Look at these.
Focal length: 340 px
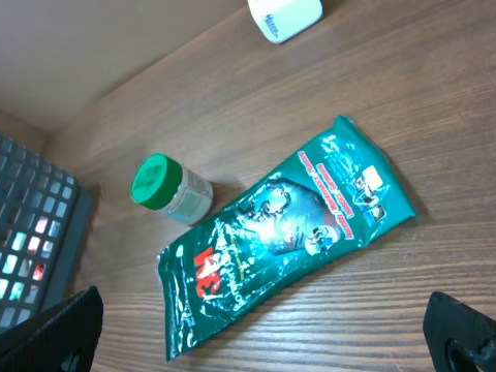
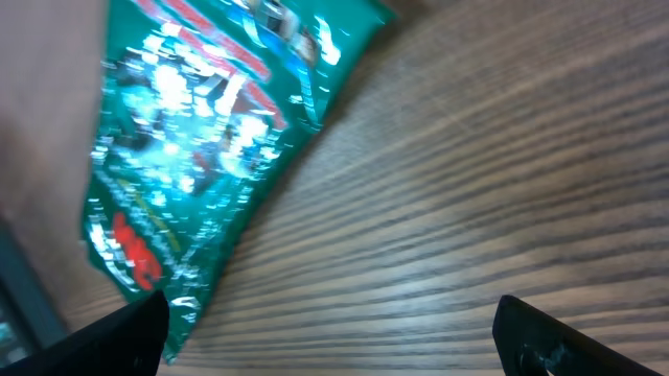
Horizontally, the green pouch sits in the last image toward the left.
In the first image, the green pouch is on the right.
